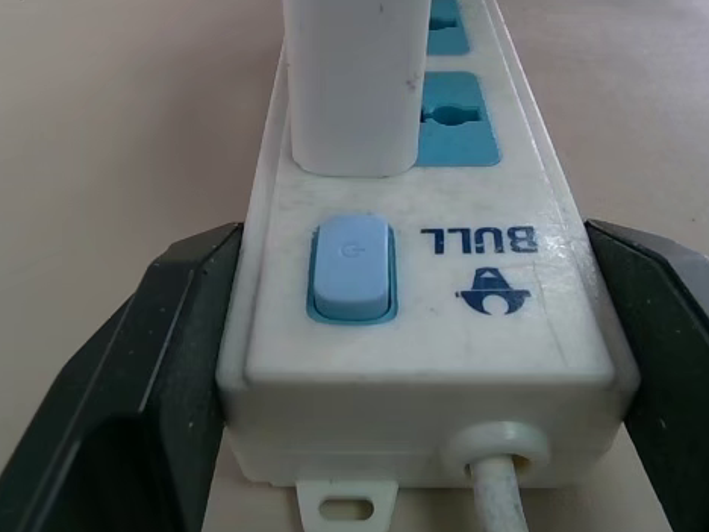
How wide do my fingers need to spread to hold the blue switch seen at (x=350, y=281)?
1.2 cm

How far into the scene is the blue switch seen at (x=350, y=281), counting from the camera?
1. 4.4 cm
2. 8.6 cm
3. 2.3 cm
2.

